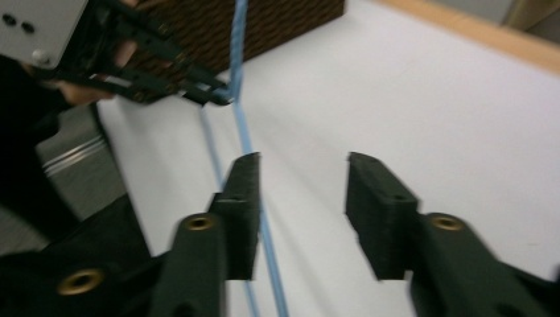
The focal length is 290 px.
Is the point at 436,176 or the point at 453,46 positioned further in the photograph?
the point at 453,46

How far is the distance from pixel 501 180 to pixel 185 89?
295 millimetres

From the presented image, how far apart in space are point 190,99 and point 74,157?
1.33 metres

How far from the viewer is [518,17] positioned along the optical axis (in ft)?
3.95

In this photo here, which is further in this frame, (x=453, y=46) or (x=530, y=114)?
(x=453, y=46)

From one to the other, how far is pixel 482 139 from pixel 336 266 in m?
0.21

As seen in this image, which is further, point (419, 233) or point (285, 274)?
point (285, 274)

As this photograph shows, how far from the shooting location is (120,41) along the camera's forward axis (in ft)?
0.67

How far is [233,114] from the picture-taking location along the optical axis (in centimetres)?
37.7

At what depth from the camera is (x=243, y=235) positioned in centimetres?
7.6

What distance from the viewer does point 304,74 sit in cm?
41.0

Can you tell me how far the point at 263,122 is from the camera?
1.182ft

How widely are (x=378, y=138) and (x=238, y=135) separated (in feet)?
0.54

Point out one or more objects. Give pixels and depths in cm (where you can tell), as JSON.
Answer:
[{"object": "blue wire", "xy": [247, 141]}, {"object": "basket", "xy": [291, 16], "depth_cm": 43.7}]

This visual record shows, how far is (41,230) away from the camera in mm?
548

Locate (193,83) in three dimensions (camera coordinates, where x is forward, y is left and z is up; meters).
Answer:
(0.220, 0.066, 0.057)

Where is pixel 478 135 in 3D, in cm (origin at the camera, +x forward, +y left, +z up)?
(30.6, -21.4, 2.4)

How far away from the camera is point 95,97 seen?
21.1cm
